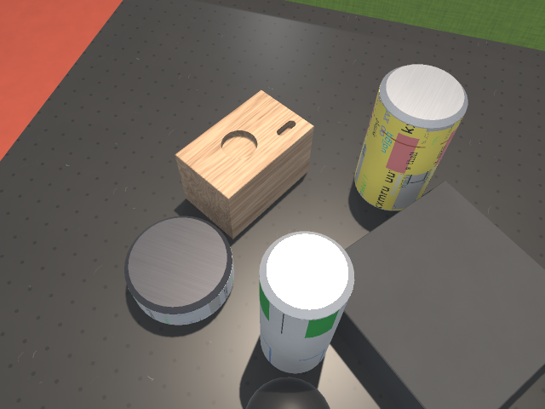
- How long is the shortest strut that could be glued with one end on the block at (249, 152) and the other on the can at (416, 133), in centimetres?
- 4.5 cm
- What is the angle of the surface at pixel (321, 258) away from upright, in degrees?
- 90°
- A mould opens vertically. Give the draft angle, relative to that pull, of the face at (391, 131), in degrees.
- 0°
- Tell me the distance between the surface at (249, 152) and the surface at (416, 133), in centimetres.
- 13.6 cm
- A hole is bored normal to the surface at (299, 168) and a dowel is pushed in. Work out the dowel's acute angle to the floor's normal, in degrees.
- 90°
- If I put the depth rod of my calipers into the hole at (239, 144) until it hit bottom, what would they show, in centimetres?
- 0.7 cm
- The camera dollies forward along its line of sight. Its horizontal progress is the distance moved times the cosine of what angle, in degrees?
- 58°
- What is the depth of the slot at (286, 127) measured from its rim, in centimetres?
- 0.9 cm
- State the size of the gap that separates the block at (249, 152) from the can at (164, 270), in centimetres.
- 1.2 cm
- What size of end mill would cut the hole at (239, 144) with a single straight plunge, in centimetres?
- 3.0 cm
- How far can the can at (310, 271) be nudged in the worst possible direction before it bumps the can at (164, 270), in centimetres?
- 3.6 cm
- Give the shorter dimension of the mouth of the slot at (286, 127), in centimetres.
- 0.8 cm
